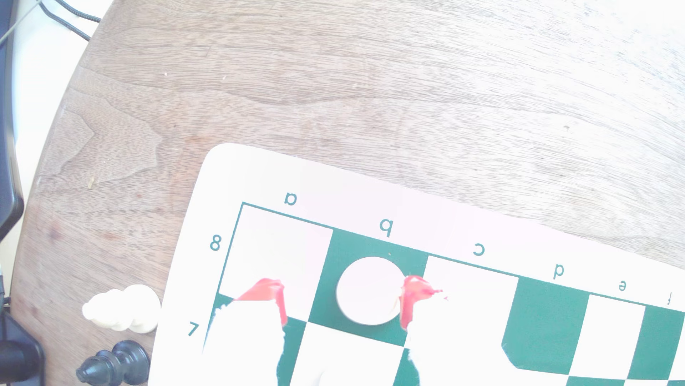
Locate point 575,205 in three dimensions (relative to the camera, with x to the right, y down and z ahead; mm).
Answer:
(93, 1, 170)

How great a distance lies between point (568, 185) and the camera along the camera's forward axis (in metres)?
0.171

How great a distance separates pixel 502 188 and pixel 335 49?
0.306ft

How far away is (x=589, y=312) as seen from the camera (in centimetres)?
16.0

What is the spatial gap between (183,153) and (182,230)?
0.033 metres

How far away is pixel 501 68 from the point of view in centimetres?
18.2

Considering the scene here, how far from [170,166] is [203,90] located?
0.120 feet

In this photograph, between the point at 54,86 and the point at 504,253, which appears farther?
the point at 54,86

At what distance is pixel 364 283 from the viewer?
6.23 inches

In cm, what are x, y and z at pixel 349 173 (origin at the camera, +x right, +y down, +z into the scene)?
(-0.4, -1.1, 17.0)

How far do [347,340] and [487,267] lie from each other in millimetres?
60

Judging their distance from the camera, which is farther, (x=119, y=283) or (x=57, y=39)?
(x=57, y=39)

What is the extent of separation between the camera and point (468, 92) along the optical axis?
0.179m

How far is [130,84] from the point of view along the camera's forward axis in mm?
181

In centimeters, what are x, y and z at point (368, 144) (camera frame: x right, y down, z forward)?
(0.3, -2.3, 17.4)

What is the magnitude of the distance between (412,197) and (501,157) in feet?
0.138

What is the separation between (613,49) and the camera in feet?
0.611

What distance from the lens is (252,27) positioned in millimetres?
186

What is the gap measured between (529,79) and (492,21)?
35 mm

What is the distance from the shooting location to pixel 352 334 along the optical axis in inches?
6.27

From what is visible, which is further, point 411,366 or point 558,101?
point 558,101
